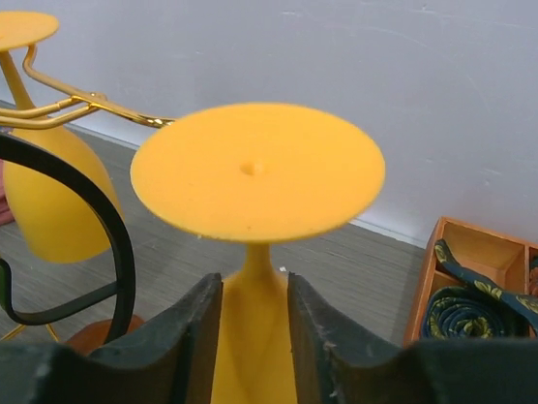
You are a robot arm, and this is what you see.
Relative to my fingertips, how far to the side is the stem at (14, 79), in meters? left by 0.152m
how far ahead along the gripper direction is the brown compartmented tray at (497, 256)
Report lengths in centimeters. approx. 16.5cm
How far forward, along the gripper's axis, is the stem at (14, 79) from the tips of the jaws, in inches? approx. 5.7in
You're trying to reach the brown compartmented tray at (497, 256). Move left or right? right
